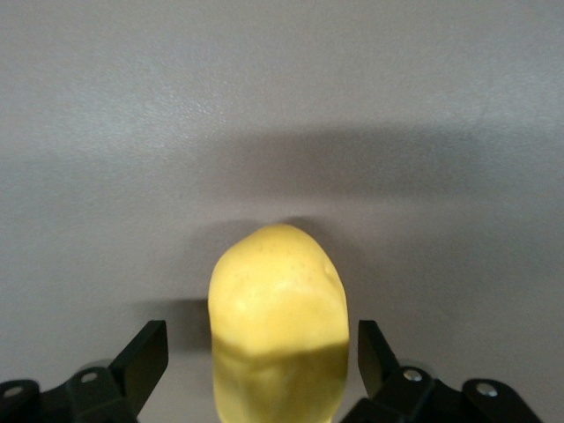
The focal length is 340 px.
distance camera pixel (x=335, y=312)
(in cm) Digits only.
12.7
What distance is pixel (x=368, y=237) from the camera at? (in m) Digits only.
0.151
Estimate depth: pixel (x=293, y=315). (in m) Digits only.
0.122
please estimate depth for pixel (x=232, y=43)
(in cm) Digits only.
13.7
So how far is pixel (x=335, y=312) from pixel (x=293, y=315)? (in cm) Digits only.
1.7
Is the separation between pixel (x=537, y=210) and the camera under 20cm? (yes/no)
yes
